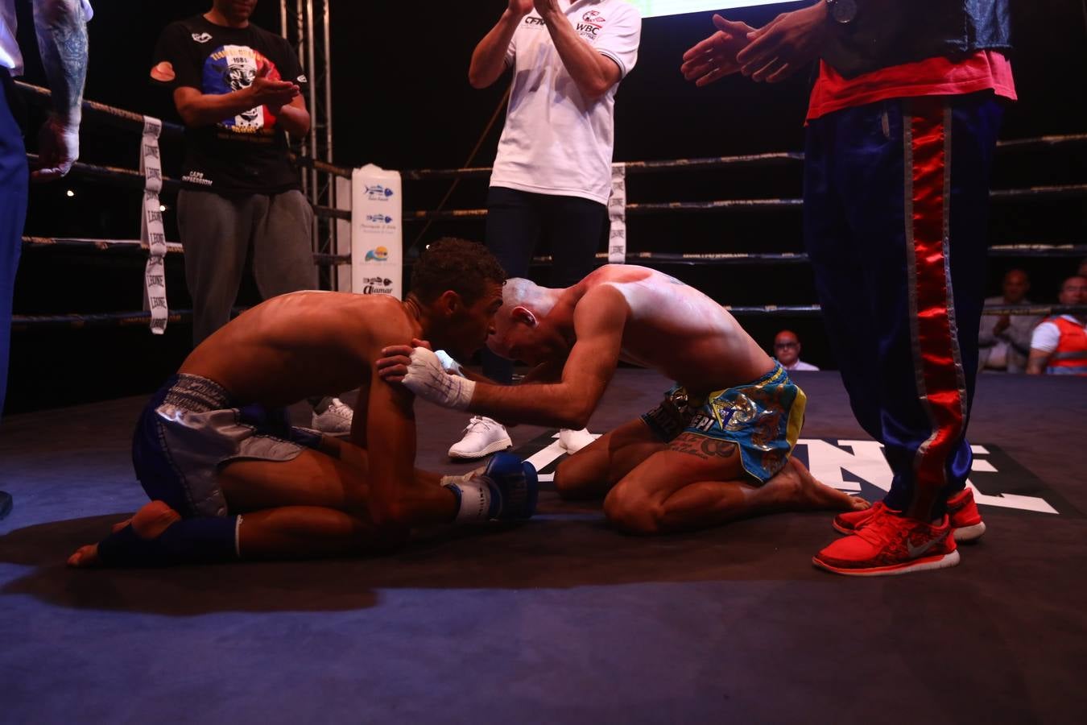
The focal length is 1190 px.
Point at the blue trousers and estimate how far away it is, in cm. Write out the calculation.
Location: (906, 275)
Edges: (896, 99), (919, 516)
Span in pixels = √((919 − 896)² + (516 − 99)²) = 418 px
True span ≈ 80.2 cm
Depth = focal length × true span / span in pixels = 1190 × 80.2 / 418 = 228.3 cm
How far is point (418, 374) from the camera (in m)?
2.296
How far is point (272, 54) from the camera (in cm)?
369.5
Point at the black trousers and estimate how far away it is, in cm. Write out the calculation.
Location: (548, 227)
Edges: (483, 370), (563, 196)
Span in pixels = √((563 − 483)² + (370 − 196)²) = 192 px
True span ≈ 57.2 cm
Depth = focal length × true span / span in pixels = 1190 × 57.2 / 192 = 354.5 cm
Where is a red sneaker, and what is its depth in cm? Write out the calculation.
Location: (956, 512)
Edges: (834, 519), (981, 515)
Span in pixels = √((981 − 834)² + (519 − 515)²) = 147 px
True span ≈ 29.8 cm
Depth = focal length × true span / span in pixels = 1190 × 29.8 / 147 = 241.2 cm
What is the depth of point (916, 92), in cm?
224.1
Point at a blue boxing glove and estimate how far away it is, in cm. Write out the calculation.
Location: (497, 490)
Edges: (456, 499), (537, 482)
Span in pixels = √((537 − 456)² + (499 − 482)²) = 83 px
True span ≈ 18.1 cm
Depth = focal length × true span / span in pixels = 1190 × 18.1 / 83 = 259.5 cm
